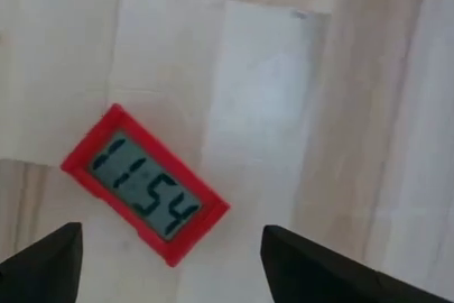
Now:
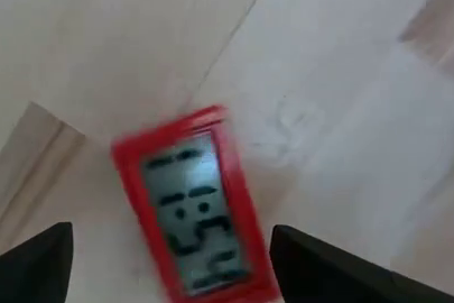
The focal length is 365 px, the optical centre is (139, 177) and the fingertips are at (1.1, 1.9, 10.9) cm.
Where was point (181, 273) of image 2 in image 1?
[153, 227]
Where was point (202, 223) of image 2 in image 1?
[150, 186]
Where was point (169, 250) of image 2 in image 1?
[139, 215]
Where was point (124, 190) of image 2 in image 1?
[86, 188]
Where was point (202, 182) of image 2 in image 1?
[134, 158]
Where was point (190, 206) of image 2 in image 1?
[135, 178]
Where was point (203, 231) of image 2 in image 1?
[154, 191]
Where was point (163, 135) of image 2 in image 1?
[91, 140]
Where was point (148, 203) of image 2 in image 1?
[107, 190]
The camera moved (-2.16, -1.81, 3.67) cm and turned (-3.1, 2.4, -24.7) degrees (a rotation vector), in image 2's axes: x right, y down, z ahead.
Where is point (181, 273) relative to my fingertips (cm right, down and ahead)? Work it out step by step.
In image 1: (153, 227)
Lens distortion: small
Without the rotation = (153, 227) rotated by (3.1, -2.4, 24.7) degrees = (120, 206)
Shift in y = 206 - 273 = -67 px
Pixels from centre = 206 - 177 = 29 px
Depth = (focal length · move down - pixels from centre · move ahead) / shift = (365 · (-1.81) - 29 · 3.67) / (-67) = (-660.65 - 106.43) / (-67) = -767.08 / (-67) = 11.4 cm
Right of the camera = (x - centre x) · depth / focal length = (181 - 139) · 11.4 / 365 = 1.3 cm
Down from the camera = (y - centre y) · depth / focal length = (273 - 177) · 11.4 / 365 = 3.0 cm
Offset = (right, down, depth) - fingertips = (1.3, 3.0, 11.4) - (1.1, 1.9, 10.9) = (0.2, 1.1, 0.5) cm
Between the fingers? maybe
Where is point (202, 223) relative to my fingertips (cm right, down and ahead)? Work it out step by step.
In image 1: (150, 186)
Lens distortion: small
Without the rotation = (150, 186) rotated by (3.1, -2.4, 24.7) degrees = (135, 167)
Shift in x = 135 - 202 = -67 px
Pixels from centre = 135 - 139 = -4 px
Depth = (focal length · move right - pixels from centre · move ahead) / shift = (365 · (-2.16) - (-4) · 3.67) / (-67) = (-788.4 - (-14.68)) / (-67) = -773.72 / (-67) = 11.5 cm
Right of the camera = (x - centre x) · depth / focal length = (202 - 139) · 11.5 / 365 = 2.0 cm
Down from the camera = (y - centre y) · depth / focal length = (223 - 177) · 11.5 / 365 = 1.4 cm
Offset = (right, down, depth) - fingertips = (2.0, 1.4, 11.5) - (1.1, 1.9, 10.9) = (0.9, -0.5, 0.6) cm
Between the fingers? maybe
